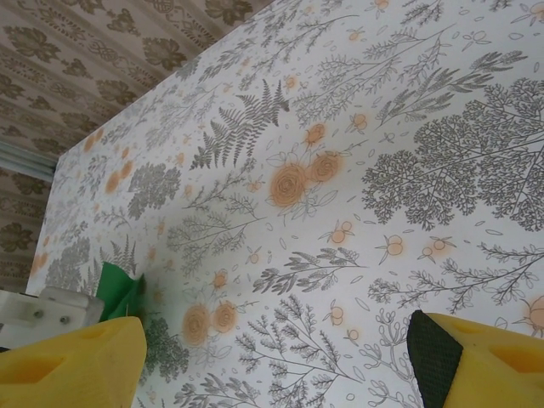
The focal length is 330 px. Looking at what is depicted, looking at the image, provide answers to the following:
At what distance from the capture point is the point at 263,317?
0.30 m

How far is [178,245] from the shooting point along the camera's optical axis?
1.311ft

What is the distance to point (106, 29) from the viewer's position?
489 millimetres

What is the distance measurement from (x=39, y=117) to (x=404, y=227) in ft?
2.42

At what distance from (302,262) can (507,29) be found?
0.780 ft

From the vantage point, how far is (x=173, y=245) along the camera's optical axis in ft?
1.33

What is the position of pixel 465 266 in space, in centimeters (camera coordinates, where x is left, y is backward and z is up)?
(-12.4, -21.5, -4.1)

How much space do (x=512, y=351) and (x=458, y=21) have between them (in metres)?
0.28

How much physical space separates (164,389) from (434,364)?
0.34m

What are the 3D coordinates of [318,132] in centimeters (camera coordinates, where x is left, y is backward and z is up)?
(-4.2, -32.2, 6.9)

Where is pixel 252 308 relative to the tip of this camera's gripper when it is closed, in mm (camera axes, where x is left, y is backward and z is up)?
(22, -214, -61)

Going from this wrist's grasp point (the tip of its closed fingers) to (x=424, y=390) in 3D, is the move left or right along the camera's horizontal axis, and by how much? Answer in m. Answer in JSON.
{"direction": "right", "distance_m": 0.038}

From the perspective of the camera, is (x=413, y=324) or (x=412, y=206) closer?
(x=413, y=324)

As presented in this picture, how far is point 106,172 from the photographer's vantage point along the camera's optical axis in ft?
1.92

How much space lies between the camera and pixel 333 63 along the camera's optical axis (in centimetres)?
33.7

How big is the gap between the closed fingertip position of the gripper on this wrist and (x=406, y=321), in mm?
166

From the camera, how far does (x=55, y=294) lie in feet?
0.81

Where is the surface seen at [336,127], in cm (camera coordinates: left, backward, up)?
(-5.8, -31.1, 7.2)

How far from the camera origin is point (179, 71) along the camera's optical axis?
1.736ft

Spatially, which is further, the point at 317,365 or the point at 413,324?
the point at 317,365

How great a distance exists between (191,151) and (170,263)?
14.9 cm

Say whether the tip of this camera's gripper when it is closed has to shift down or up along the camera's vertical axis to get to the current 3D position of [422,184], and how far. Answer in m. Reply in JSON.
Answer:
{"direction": "up", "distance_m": 0.050}

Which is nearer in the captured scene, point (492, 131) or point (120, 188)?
point (492, 131)

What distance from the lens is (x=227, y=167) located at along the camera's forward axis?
1.273ft

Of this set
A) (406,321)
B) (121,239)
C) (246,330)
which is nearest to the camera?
(406,321)

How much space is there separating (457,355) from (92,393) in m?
0.08

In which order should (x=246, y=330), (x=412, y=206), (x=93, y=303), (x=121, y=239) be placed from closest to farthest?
(x=412, y=206)
(x=93, y=303)
(x=246, y=330)
(x=121, y=239)
